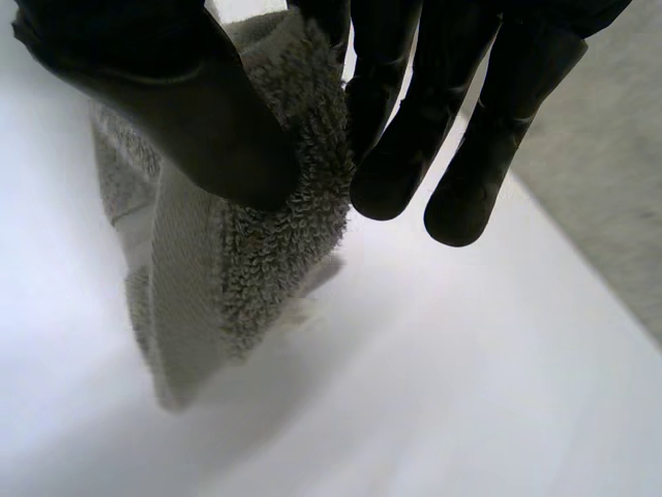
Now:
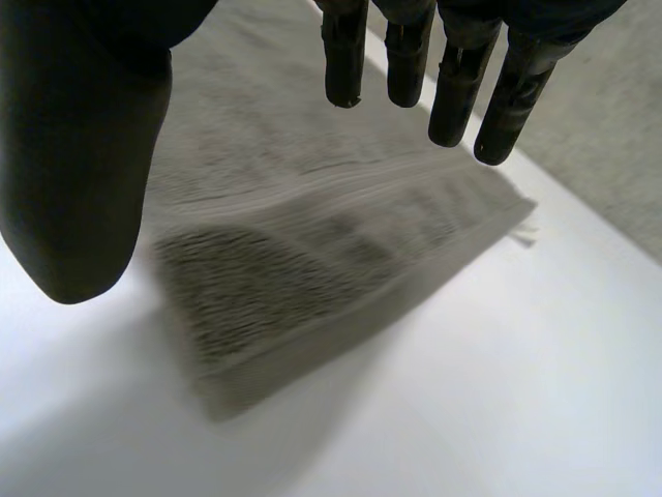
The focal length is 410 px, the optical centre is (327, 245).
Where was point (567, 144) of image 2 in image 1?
[557, 178]
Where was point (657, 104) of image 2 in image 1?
[638, 157]
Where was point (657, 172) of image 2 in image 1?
[629, 217]
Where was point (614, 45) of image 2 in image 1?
[610, 97]
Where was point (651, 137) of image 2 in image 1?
[628, 185]
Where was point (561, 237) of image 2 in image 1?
[515, 271]
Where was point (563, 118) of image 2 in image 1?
[556, 154]
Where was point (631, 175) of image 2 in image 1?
[607, 215]
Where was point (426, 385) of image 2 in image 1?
[345, 386]
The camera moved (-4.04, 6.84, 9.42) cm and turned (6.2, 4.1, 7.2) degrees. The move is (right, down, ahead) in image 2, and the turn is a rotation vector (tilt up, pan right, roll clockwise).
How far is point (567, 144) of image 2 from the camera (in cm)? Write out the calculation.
Match in image 1: (557, 178)
Lens distortion: small
Corrected for the turn = (557, 178) rotated by (-6.2, -4.1, -7.2) degrees = (510, 199)
Disparity in x = 510 − 567 = -57 px
Pixels from centre = 510 − 327 = 183 px
Depth = (focal length × move right − pixels from centre × move ahead) ÷ disparity = (410 × (-4.04) − 183 × 9.42) ÷ (-57) = (-1656.4 − 1723.86) ÷ (-57) = -3380.26 ÷ (-57) = 59.3 cm
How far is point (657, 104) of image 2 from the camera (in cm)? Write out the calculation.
Match in image 1: (638, 157)
Lens distortion: small
Corrected for the turn = (638, 157) rotated by (-6.2, -4.1, -7.2) degrees = (579, 172)
Disparity in x = 579 − 657 = -78 px
Pixels from centre = 579 − 327 = 252 px
Depth = (focal length × move right − pixels from centre × move ahead) ÷ disparity = (410 × (-4.04) − 252 × 9.42) ÷ (-78) = (-1656.4 − 2373.84) ÷ (-78) = -4030.24 ÷ (-78) = 51.7 cm
